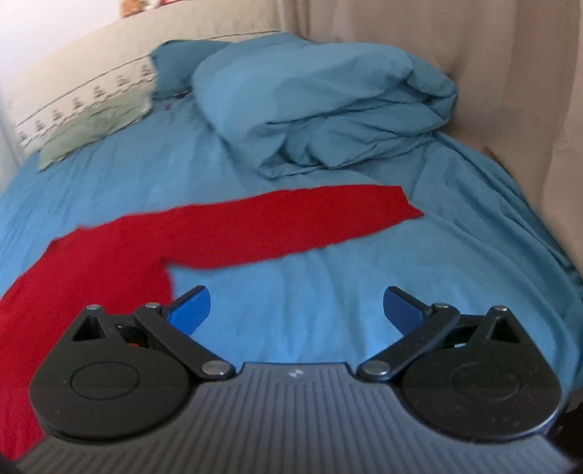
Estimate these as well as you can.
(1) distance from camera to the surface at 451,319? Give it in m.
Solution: 0.076
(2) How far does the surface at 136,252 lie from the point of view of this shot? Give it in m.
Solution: 0.394
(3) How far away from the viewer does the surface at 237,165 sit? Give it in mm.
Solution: 562
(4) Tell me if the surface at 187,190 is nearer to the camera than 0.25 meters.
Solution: no
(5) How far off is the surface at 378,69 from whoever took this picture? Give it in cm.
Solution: 44.9
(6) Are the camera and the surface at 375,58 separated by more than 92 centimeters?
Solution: no
